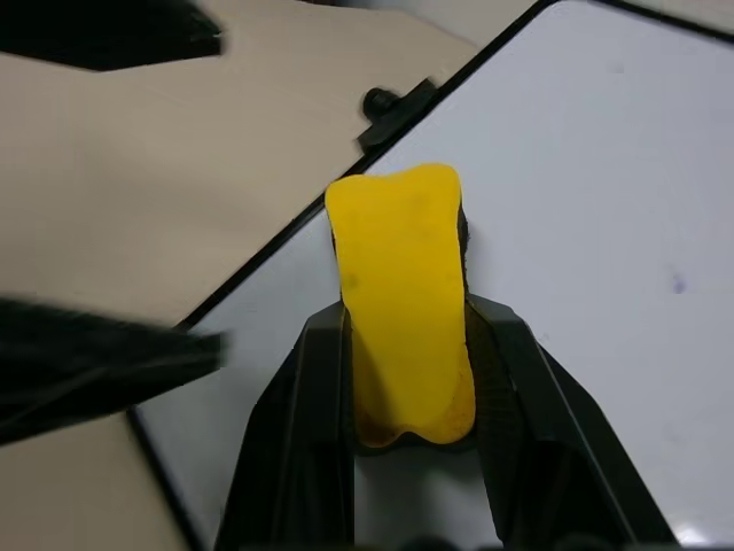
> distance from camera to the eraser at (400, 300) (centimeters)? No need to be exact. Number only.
10
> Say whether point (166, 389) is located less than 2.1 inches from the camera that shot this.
Nope
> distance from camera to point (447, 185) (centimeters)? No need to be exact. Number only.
11
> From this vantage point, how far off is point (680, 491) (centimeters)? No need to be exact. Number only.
9
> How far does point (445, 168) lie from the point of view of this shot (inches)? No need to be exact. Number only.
4
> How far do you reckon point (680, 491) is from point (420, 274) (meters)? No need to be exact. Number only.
0.07
